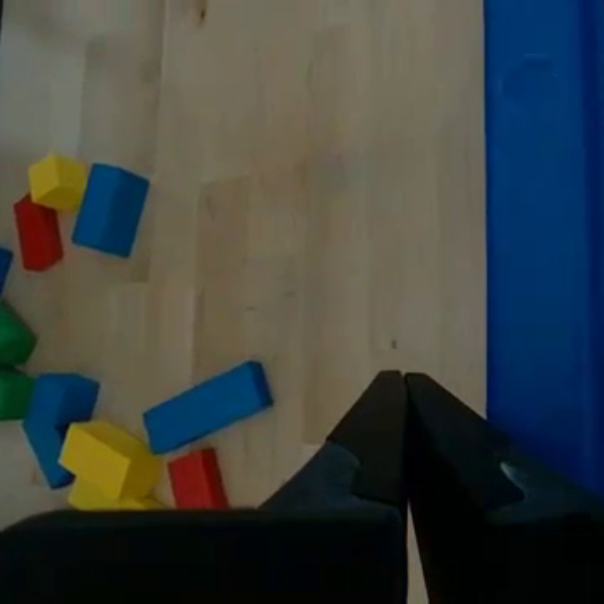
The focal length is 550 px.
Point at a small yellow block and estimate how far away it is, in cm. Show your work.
Position in the image: (56, 173)
Opposite edges: (57, 155), (57, 208)
Size in pixels = 208 - 155 = 53 px
True size ≈ 4.2 cm
Depth = focal length · true size / size in pixels = 550 · 4.2 / 53 = 43.6 cm
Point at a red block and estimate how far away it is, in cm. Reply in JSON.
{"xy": [193, 468], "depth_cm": 34.7}
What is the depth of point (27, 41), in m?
0.50
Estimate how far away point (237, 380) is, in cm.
34.2
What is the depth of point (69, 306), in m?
0.43
